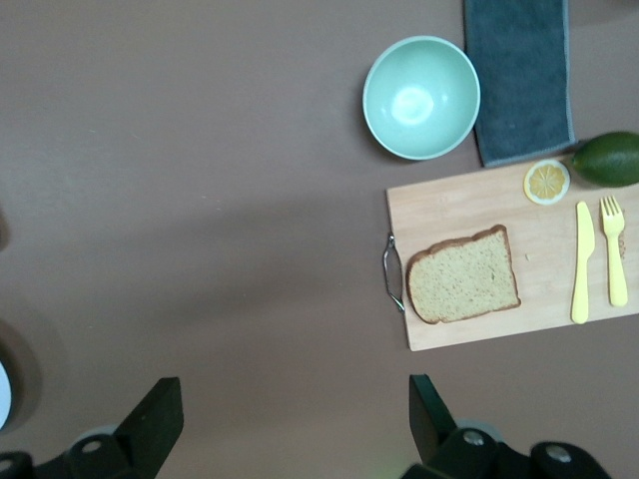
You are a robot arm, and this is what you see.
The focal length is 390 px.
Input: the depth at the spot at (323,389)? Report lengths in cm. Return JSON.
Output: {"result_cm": 57.7}
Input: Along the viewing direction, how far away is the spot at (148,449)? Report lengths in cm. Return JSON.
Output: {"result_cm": 11.9}
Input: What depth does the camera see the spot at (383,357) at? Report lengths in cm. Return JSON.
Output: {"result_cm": 56.5}
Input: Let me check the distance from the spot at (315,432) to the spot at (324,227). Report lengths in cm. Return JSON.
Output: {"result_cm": 32.3}
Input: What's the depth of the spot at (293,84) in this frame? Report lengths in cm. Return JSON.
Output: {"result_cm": 48.3}
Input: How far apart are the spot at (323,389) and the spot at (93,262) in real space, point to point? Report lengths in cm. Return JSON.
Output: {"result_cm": 37.7}
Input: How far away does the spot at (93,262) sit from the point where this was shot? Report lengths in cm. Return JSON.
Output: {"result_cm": 53.3}
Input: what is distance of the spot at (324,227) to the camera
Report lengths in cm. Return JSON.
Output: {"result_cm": 52.4}
